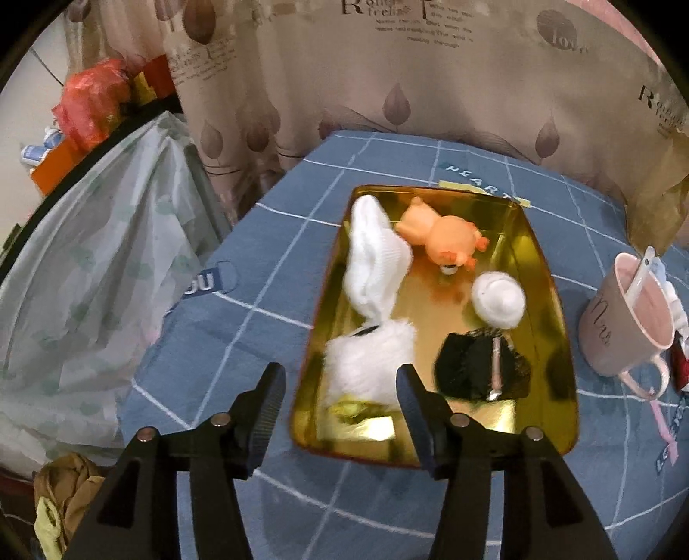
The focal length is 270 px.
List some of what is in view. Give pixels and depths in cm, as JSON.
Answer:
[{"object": "gold-coloured rectangular metal tray", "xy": [556, 345], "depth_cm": 14.3}, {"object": "fluffy white plush pouch", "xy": [370, 366], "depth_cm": 14.1}]

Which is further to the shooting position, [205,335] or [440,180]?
[440,180]

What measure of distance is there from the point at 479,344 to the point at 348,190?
25.3 centimetres

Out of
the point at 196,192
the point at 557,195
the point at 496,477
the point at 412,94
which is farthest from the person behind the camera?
the point at 196,192

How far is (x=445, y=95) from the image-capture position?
33.6 cm

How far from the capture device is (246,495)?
0.472 ft

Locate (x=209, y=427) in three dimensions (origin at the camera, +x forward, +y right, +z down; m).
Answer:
(0.069, -0.042, 0.041)

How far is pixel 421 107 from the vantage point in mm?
375

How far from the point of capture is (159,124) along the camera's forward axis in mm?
431

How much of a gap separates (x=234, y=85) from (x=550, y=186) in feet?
2.133

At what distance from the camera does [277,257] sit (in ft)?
0.892

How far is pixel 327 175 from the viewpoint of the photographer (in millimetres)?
355

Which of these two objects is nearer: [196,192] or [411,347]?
[411,347]

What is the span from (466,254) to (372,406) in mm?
149

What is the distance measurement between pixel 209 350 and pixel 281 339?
0.070 meters

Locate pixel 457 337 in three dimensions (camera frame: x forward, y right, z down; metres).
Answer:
(0.180, 0.086, 0.030)

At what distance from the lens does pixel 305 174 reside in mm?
357

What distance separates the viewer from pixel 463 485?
0.048 meters
